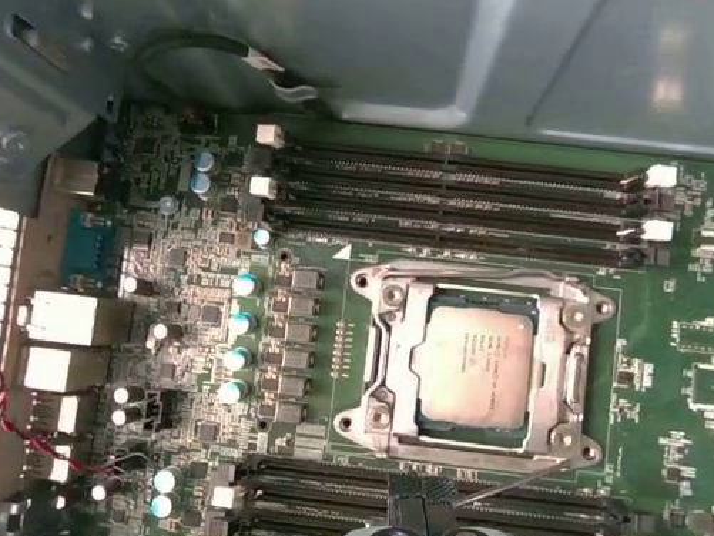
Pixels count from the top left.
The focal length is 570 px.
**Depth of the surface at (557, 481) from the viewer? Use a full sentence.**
In this image, the depth of the surface at (557, 481) is roughly 209 mm.

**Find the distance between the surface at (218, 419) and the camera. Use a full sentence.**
The depth of the surface at (218, 419) is 222 mm.

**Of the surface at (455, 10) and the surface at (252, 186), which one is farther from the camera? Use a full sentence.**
Of the pair the surface at (252, 186) and the surface at (455, 10), the one farther out is the surface at (252, 186).

